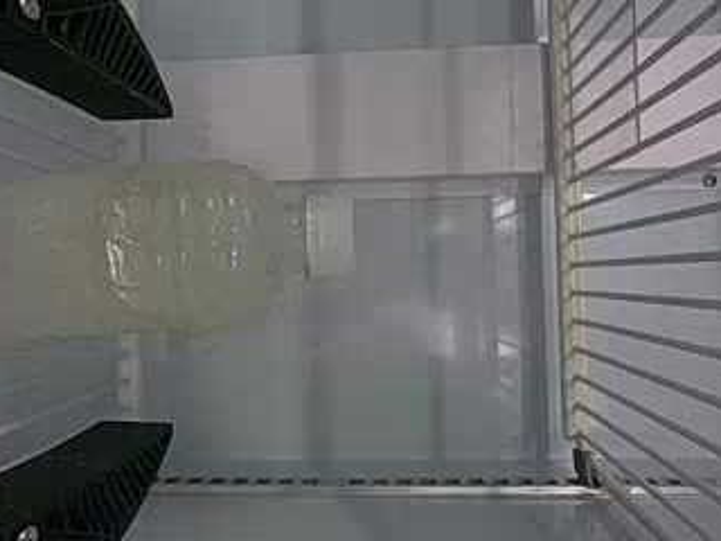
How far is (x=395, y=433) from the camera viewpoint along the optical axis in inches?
12.56

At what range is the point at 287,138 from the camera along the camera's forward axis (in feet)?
1.04

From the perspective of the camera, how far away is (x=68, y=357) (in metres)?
0.31

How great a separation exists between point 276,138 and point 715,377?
0.33 meters

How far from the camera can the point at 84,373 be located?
1.025ft

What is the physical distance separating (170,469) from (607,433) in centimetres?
27.5

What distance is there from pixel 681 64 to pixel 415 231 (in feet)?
0.63

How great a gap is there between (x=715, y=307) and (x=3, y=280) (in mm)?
247

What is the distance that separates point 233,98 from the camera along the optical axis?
1.048 ft

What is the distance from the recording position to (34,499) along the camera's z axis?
108 mm

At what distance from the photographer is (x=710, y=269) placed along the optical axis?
0.32 metres

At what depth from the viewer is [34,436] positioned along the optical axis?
12.13 inches

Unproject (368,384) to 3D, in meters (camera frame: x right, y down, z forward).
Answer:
(0.005, 0.075, 0.321)

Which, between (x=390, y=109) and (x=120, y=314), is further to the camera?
(x=390, y=109)

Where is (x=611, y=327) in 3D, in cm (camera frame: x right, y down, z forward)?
(12.6, 2.9, 24.7)

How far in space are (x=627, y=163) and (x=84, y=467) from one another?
320 millimetres

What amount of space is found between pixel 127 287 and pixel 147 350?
7.18 inches

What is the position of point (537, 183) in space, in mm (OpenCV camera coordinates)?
(115, -56, 318)

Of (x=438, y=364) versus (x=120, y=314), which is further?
(x=438, y=364)

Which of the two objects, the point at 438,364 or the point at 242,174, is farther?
the point at 438,364

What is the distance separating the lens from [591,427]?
297 mm
